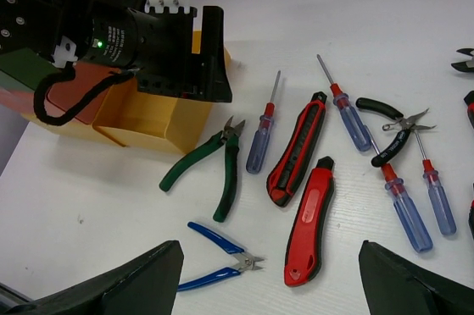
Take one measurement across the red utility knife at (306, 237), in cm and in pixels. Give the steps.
Physical size ≈ 15.1 cm
Opposite edges: (299, 285), (320, 159)
Size in pixels = √((320 - 299)² + (285 - 159)²) = 128 px
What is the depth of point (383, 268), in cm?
11.5
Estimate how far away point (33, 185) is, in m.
0.617
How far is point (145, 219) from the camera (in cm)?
48.6
